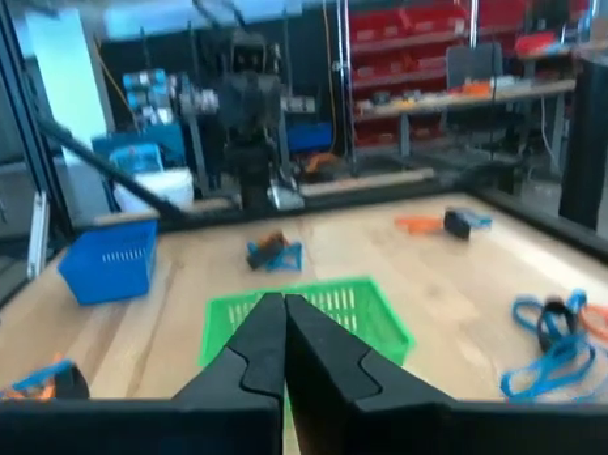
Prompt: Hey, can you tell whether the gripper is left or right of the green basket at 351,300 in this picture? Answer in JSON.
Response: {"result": "left"}

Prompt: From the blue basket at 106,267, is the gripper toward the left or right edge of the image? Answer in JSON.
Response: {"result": "right"}

